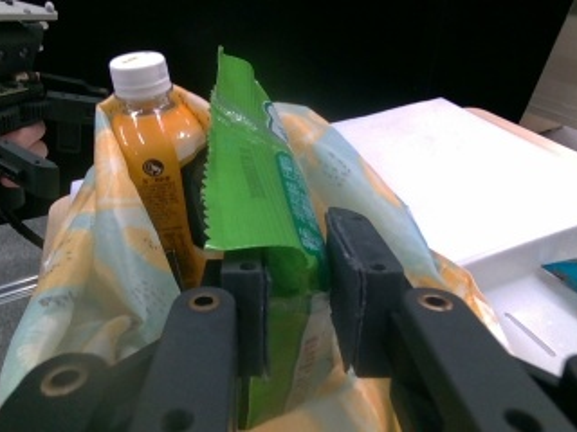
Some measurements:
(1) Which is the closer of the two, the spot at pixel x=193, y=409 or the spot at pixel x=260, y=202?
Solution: the spot at pixel x=193, y=409
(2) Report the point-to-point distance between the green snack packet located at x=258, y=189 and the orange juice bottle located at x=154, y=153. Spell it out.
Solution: thirteen centimetres
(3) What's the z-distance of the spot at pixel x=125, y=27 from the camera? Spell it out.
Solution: one hundred centimetres
